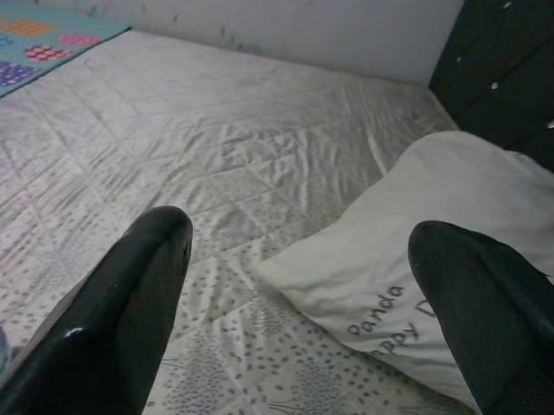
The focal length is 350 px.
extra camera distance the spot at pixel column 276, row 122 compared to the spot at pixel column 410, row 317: 559 mm
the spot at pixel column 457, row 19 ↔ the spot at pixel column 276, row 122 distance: 811 mm
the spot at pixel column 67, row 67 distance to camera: 1000 mm
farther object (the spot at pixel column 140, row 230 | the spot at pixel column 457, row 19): the spot at pixel column 457, row 19
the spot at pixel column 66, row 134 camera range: 750 mm
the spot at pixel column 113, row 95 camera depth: 922 mm
